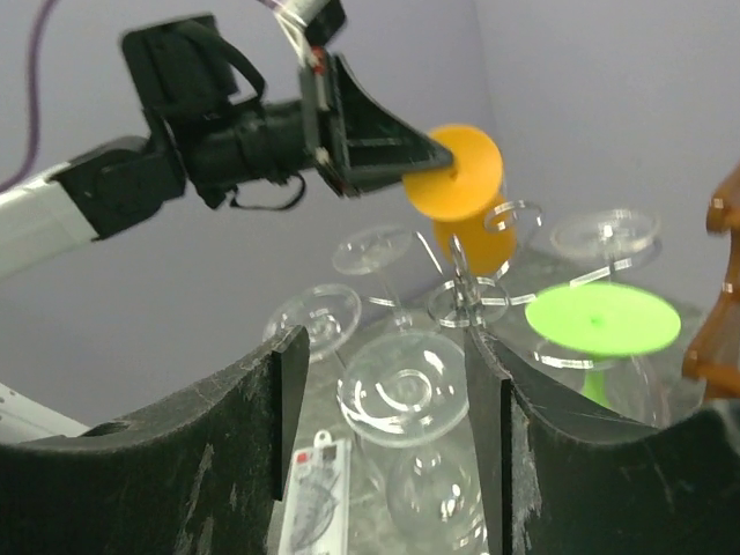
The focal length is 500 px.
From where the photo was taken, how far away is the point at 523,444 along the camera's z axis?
0.238ft

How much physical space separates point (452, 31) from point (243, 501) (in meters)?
0.916

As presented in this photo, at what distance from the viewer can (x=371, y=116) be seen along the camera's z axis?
1.260 feet

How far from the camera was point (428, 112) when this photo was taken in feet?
2.909

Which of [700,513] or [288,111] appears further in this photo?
[288,111]

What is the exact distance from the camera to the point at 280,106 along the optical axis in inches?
15.28

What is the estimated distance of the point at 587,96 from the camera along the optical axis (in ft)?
2.457

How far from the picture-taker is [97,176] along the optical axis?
1.226ft

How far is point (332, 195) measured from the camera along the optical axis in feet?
2.782

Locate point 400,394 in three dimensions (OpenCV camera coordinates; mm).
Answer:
(16, 60, 257)

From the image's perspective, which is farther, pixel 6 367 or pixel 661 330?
pixel 6 367

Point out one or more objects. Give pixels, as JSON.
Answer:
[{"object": "orange glass", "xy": [461, 185]}]

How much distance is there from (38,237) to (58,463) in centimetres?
40.2

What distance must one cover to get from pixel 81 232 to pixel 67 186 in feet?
0.117

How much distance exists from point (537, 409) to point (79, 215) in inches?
15.45

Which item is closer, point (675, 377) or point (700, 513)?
point (700, 513)

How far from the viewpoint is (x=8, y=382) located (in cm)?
71.6

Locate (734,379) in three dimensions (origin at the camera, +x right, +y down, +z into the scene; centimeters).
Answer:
(31.5, 8.8, 40.8)
